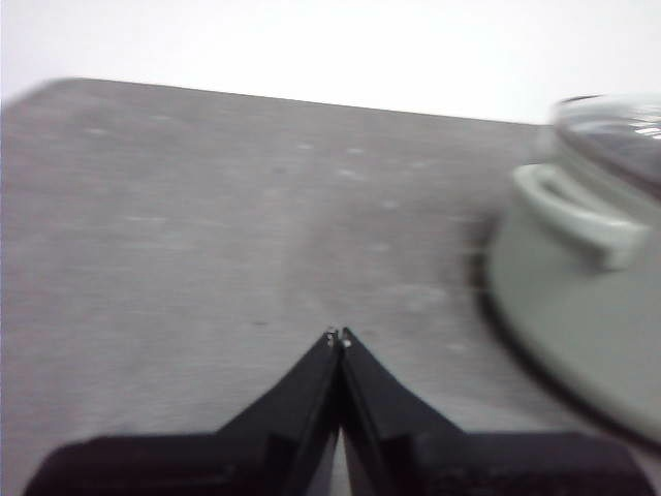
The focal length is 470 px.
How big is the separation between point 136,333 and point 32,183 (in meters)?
0.21

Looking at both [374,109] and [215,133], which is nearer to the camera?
[215,133]

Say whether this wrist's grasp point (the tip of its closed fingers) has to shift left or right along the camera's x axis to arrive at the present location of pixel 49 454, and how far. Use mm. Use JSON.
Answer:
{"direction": "left", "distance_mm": 130}

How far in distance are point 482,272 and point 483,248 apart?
1.60 inches

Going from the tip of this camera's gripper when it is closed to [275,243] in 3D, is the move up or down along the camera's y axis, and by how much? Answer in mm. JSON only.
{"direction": "up", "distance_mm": 31}

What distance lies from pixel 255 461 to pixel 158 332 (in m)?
0.25

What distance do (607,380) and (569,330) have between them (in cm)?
3.1

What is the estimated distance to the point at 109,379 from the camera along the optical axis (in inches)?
9.76

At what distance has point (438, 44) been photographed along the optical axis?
2.383ft

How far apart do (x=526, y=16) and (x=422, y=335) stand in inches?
24.43

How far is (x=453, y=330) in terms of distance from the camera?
12.61 inches

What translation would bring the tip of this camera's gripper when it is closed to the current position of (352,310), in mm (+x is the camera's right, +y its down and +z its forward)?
(10, 16, 190)

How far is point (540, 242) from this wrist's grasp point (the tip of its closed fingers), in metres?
0.16

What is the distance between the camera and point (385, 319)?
31.9cm

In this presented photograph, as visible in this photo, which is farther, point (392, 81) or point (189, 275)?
point (392, 81)

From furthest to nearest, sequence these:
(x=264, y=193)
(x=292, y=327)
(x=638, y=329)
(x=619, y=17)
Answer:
(x=619, y=17) > (x=264, y=193) > (x=292, y=327) > (x=638, y=329)

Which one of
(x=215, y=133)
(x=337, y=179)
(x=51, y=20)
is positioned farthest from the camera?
(x=51, y=20)

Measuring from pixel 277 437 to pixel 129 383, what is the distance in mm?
217

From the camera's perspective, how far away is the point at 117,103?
59.0 centimetres

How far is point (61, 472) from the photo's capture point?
0.171ft

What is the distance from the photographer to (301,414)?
0.09 metres

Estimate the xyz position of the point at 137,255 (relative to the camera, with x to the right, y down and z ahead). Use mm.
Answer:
(-144, 5, 338)

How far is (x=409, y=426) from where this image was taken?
80 mm

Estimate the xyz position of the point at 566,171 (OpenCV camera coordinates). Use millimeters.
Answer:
(122, -42, 252)

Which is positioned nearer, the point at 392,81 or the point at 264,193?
the point at 264,193

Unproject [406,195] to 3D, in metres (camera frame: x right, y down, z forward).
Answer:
(0.071, -0.055, 0.489)

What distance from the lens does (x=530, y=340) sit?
11.02 inches
